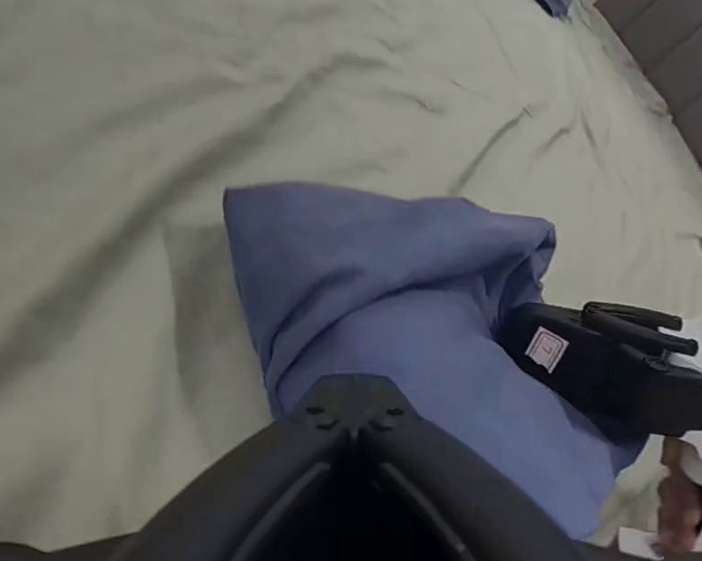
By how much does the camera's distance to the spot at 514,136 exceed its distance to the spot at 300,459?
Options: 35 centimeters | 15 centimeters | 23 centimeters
35 centimeters
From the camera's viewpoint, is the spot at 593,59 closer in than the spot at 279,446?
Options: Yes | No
No
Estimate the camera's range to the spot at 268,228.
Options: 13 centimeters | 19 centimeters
19 centimeters
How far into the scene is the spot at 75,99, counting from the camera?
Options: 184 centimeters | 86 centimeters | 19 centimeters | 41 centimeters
19 centimeters
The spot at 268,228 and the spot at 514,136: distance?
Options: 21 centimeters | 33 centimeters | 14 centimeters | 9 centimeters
33 centimeters
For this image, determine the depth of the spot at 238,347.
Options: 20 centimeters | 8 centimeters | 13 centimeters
20 centimeters
